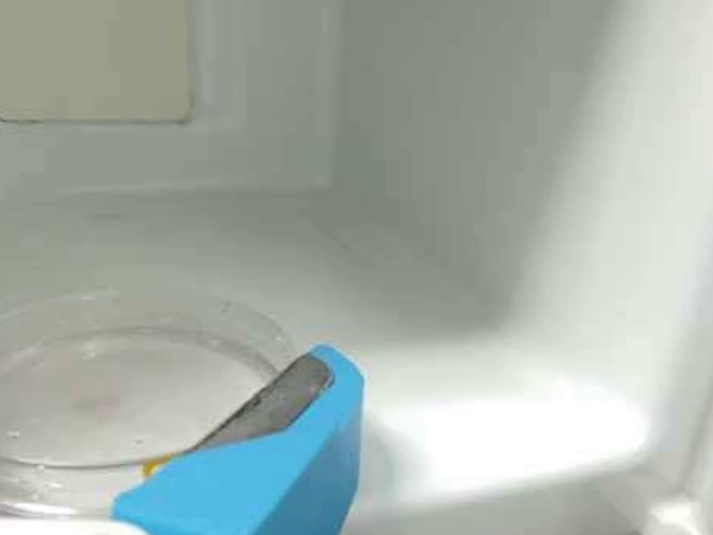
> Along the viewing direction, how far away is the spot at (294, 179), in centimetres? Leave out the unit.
42.2
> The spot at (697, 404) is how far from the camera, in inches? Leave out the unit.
7.8
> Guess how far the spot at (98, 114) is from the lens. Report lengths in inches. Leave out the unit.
15.1
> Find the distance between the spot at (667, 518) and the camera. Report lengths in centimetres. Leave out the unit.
20.6
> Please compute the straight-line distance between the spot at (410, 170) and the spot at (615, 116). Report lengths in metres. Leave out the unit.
0.133
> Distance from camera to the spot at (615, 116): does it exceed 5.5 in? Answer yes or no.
yes
